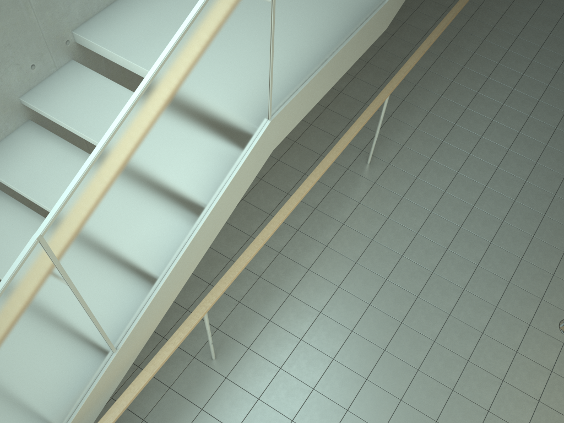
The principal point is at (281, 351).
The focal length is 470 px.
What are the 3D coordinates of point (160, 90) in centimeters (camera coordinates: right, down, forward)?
(-48, -104, 185)

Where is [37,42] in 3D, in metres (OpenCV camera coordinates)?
(-1.53, -1.94, 2.93)

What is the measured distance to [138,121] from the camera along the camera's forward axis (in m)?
1.84

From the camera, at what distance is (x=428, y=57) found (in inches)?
223

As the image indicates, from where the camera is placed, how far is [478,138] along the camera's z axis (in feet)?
16.8

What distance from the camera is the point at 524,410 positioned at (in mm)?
3849

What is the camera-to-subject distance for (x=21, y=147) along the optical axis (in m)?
3.06

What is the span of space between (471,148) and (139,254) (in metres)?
4.24

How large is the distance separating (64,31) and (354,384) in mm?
3212

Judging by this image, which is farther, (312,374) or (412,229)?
(412,229)

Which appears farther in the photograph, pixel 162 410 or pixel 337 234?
pixel 337 234

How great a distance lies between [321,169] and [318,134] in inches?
64.2

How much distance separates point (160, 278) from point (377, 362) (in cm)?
205

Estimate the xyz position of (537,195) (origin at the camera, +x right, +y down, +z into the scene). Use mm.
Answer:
(2639, -1616, 4837)

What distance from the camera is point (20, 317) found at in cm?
185

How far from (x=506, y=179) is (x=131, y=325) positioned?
4.26 meters

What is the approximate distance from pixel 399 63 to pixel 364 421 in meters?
4.47

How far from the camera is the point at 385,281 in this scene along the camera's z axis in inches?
169

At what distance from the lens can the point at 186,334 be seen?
3.03 m

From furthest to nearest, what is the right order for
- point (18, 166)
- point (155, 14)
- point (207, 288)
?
point (207, 288) → point (155, 14) → point (18, 166)

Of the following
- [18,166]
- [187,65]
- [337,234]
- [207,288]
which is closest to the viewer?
[187,65]

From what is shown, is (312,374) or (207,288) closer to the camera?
(312,374)

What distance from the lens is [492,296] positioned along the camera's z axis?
429 centimetres
